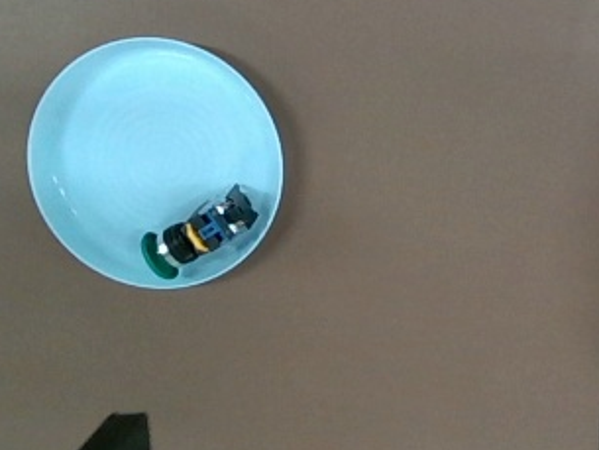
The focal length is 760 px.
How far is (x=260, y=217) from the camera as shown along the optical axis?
1.864 ft

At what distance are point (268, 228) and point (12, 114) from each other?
20.8 cm

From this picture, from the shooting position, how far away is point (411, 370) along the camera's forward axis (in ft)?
1.96

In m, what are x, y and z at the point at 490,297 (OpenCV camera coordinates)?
(0.144, 0.055, 0.570)

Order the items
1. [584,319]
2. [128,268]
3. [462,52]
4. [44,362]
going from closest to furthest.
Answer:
[462,52] < [584,319] < [128,268] < [44,362]

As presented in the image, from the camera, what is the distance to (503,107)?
20.87 inches

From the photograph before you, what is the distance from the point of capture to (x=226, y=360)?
2.031 feet

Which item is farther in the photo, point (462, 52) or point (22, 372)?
point (22, 372)

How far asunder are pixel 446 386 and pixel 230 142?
0.25m

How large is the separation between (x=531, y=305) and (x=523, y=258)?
3.8cm

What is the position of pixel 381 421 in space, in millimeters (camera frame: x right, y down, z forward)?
(66, 152, 612)

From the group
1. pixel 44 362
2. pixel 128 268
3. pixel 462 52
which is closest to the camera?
pixel 462 52

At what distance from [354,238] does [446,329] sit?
99 mm

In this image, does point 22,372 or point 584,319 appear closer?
point 584,319

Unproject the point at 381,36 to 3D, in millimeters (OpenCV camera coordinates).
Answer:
(58, -134, 532)

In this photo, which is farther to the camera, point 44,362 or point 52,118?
point 44,362

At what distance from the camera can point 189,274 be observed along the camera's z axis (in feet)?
1.93

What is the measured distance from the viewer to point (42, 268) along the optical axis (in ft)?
2.05

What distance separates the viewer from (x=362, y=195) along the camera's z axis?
56.6 cm

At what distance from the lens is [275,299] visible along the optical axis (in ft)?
1.97

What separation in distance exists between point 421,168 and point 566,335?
6.71 inches

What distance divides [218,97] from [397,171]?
5.52 inches

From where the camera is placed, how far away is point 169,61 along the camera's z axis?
22.00 inches
